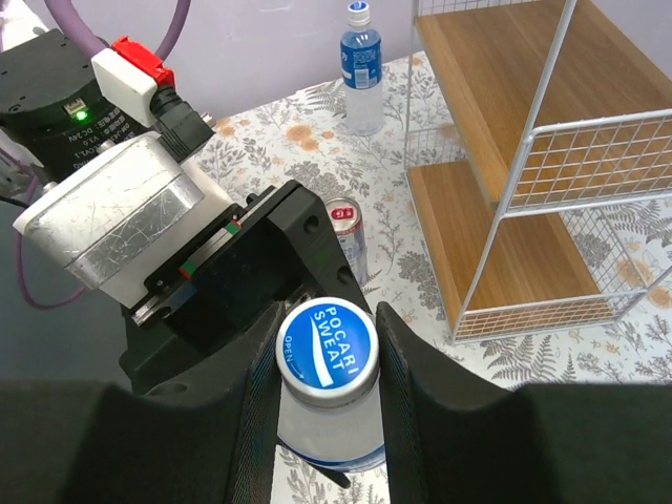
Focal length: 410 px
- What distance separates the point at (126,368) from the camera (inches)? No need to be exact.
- Around 6in.
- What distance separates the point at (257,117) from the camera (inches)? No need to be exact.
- Around 31in.
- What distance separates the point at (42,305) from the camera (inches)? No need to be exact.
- Around 24in.
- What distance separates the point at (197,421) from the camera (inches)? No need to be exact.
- Around 2in.
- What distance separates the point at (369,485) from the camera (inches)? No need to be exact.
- Around 17in.
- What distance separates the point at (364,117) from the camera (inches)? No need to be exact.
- Around 28in.
